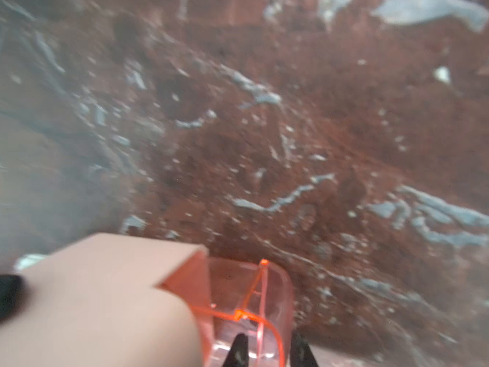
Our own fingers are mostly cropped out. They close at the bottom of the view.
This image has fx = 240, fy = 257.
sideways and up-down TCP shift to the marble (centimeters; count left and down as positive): [+0.5, -7.4]
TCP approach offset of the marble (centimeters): 2.2
